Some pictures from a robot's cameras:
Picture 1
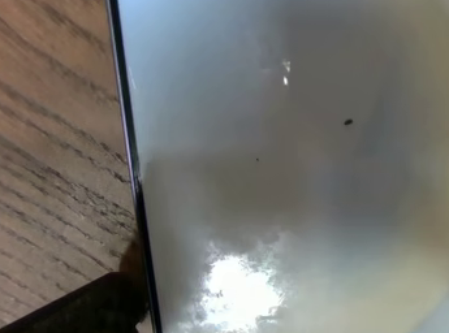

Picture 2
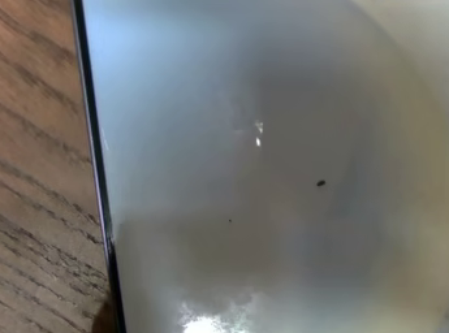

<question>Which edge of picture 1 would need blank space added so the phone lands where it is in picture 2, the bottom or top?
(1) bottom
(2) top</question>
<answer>2</answer>
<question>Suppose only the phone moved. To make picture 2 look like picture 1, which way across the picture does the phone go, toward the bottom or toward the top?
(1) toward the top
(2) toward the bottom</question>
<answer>1</answer>
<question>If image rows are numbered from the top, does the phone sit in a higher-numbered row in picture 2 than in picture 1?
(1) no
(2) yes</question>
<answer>2</answer>
